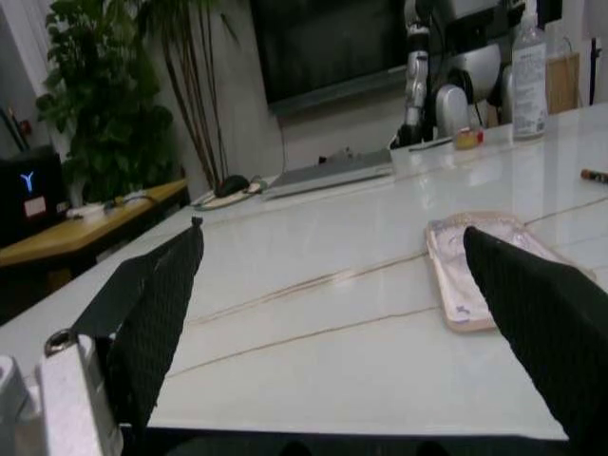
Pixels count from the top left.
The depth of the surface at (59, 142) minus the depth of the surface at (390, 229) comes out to 2.041 metres.
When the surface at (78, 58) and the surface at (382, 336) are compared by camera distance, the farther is the surface at (78, 58).
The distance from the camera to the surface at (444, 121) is 0.942 metres.
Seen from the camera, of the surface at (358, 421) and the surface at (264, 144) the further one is the surface at (264, 144).
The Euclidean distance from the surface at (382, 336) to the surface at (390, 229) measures 0.199 metres.
